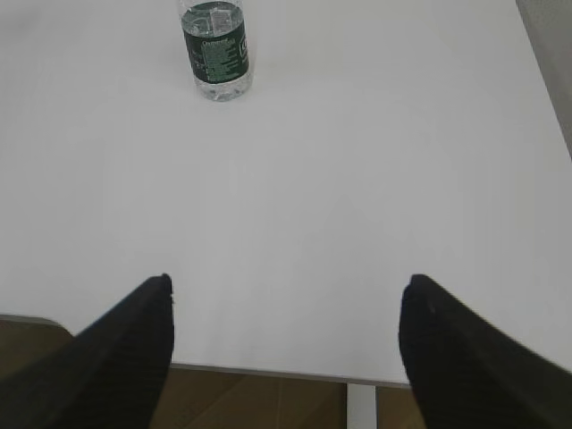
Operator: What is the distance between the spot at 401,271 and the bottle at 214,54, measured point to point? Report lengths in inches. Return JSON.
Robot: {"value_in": 10.2}
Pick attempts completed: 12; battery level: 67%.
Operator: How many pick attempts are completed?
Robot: 12 pick attempts are completed.
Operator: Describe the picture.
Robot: A clear bottle with a dark green label stands near the far edge of a plain white tabletop, with two dark gripper fingers showing at the bottom of the view.
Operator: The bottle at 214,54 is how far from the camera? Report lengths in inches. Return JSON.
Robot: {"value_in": 16.3}
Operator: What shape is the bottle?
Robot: The bottle is roughly cylindrical.
